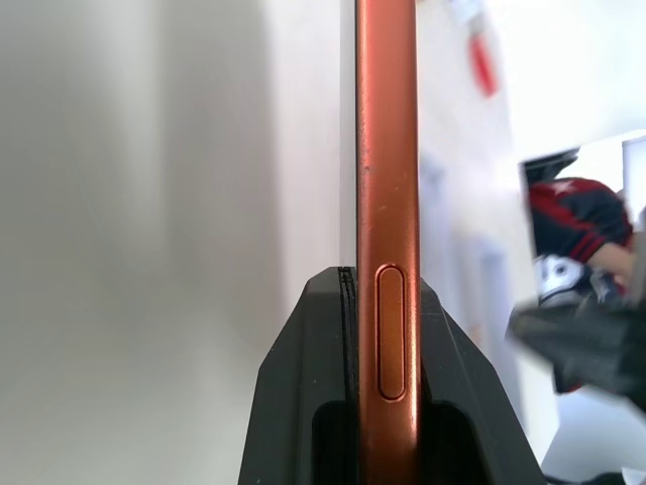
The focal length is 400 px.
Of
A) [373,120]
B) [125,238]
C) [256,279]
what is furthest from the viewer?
[256,279]

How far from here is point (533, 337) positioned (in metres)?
0.13

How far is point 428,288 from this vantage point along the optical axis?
0.08 meters

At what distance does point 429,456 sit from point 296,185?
0.16 meters

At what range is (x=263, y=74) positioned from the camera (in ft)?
0.65

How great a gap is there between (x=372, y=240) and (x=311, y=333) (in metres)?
0.02

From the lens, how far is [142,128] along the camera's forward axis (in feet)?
0.45

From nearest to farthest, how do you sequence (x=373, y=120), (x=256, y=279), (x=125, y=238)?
(x=373, y=120) → (x=125, y=238) → (x=256, y=279)

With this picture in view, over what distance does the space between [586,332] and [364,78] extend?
12.2 centimetres

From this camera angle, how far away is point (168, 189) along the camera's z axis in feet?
0.46

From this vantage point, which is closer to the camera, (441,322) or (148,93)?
(441,322)

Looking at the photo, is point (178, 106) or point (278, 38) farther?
point (278, 38)

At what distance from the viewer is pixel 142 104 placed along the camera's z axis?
0.14 m

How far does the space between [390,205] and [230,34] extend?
16.2cm

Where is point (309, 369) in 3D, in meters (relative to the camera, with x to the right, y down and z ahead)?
(-0.002, 0.020, 0.064)

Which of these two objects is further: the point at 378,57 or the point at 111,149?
the point at 111,149

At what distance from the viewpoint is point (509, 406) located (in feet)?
0.20

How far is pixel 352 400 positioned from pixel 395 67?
52mm

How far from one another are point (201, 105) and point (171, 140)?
0.03 m

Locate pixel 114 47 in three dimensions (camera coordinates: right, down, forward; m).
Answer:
(-0.071, -0.067, 0.133)

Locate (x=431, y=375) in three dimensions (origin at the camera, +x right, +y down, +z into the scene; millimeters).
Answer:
(17, 21, 64)

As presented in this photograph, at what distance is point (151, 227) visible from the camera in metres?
0.13

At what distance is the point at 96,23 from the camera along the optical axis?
0.13m
